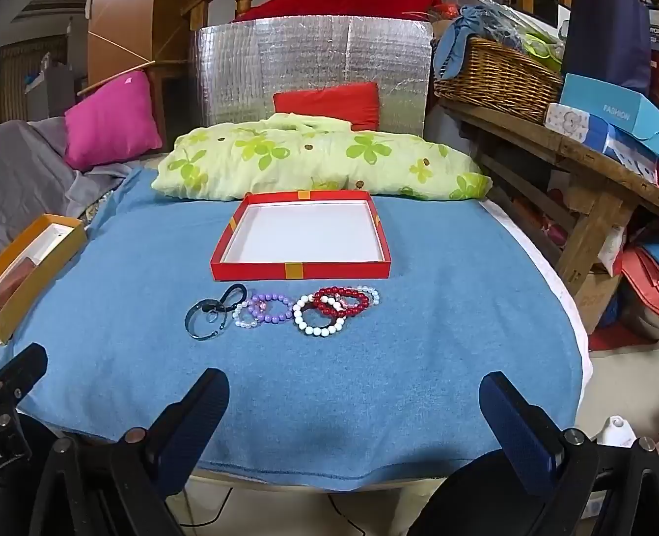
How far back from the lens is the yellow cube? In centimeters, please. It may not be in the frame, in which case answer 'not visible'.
not visible

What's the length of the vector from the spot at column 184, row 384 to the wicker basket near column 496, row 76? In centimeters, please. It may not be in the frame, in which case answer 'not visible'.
99.4

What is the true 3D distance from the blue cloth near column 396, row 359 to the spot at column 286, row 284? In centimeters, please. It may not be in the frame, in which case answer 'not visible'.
18.9

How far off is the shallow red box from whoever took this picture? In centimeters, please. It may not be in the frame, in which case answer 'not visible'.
42.9

